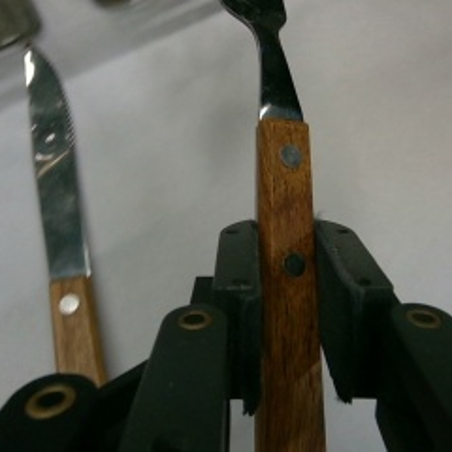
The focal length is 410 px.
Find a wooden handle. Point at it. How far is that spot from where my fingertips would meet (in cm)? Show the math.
Where the fingertips would meet: pixel (285, 253), depth ≈ 11.4 cm
Wooden handle: pixel (76, 334), depth ≈ 12.7 cm
Ahead = object depth - fingertip depth = 12.7 - 11.4 = 1.3 cm
Right of the fingertips ≈ -6.4 cm
Down from the fingertips ≈ 2.6 cm
Straight-line distance = √(ahead² + right² + down²) = √(1.3² + (-6.4)² + 2.6²) = 7.0 cm
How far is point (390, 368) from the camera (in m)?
0.07
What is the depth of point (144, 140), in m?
0.17
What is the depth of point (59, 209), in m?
0.15
